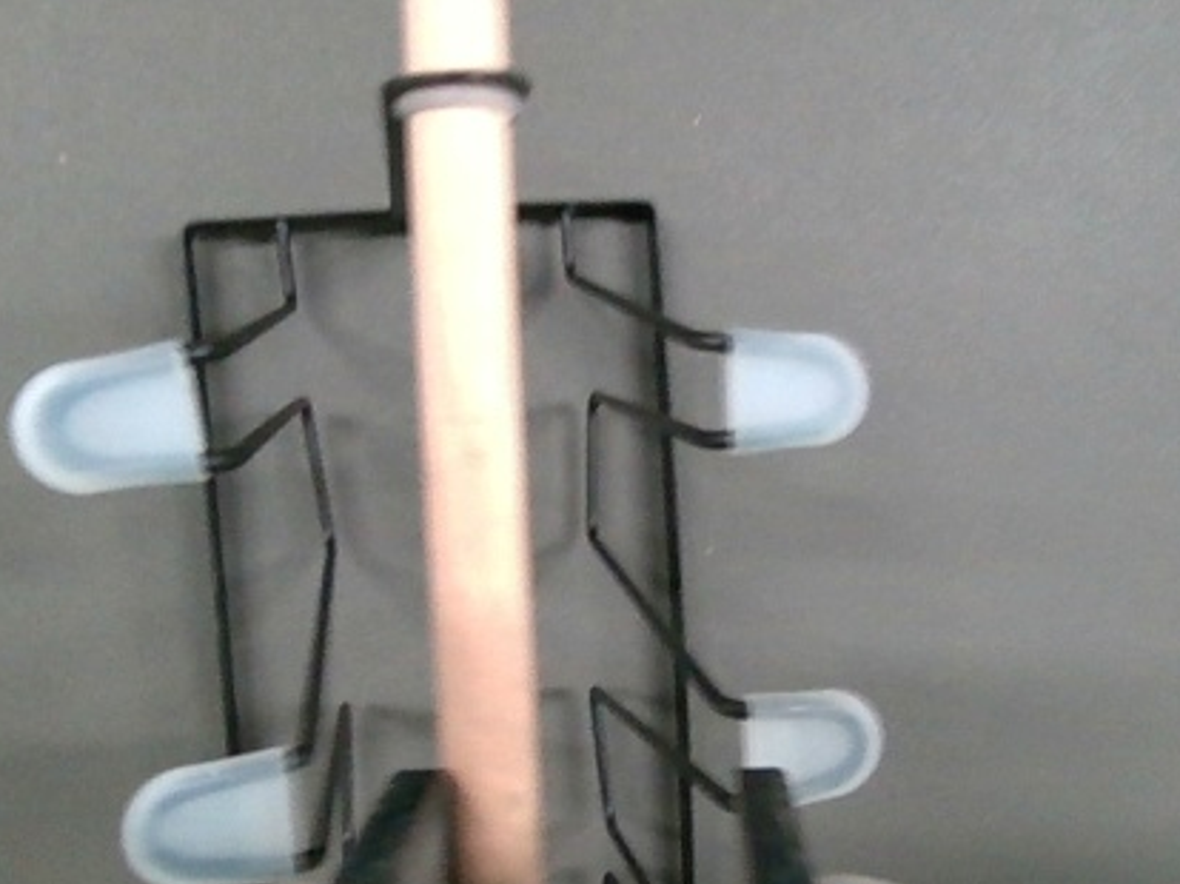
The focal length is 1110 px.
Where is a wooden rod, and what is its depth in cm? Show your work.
Pixel: (477, 566)
Opposite edges: (426, 551), (532, 547)
Span in pixels = sqrt((532 - 426)^2 + (551 - 547)^2) = 106 px
Real span ≈ 1.5 cm
Depth = focal length * real span / span in pixels = 1110 * 1.5 / 106 = 15.7 cm
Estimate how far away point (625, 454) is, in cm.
34.3
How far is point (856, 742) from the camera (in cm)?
26.2
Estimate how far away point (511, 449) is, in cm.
15.5
